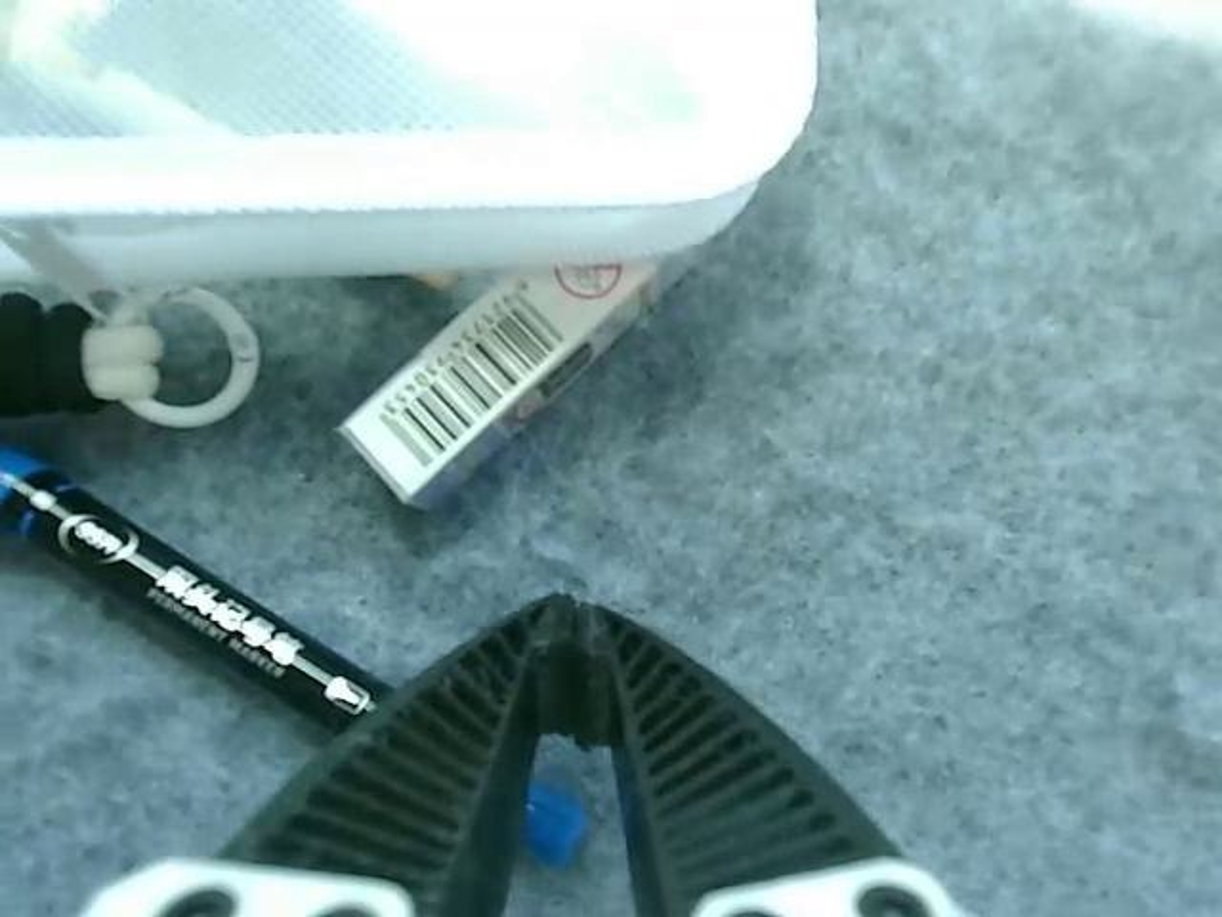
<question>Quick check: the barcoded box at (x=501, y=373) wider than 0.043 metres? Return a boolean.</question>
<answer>false</answer>
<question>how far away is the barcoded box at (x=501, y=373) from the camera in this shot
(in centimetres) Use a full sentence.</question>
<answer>The barcoded box at (x=501, y=373) has a depth from the camera of 12 centimetres.</answer>
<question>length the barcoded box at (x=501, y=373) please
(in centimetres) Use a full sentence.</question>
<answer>The estimated length of the barcoded box at (x=501, y=373) is 5 centimetres.</answer>
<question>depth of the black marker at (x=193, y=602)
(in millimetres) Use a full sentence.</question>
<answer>Looking through the camera, the black marker at (x=193, y=602) is about 127 millimetres away.</answer>
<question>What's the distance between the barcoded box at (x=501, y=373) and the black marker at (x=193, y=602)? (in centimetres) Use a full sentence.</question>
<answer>In the real scene, the barcoded box at (x=501, y=373) and the black marker at (x=193, y=602) are separated by 6 centimetres, point to point.</answer>
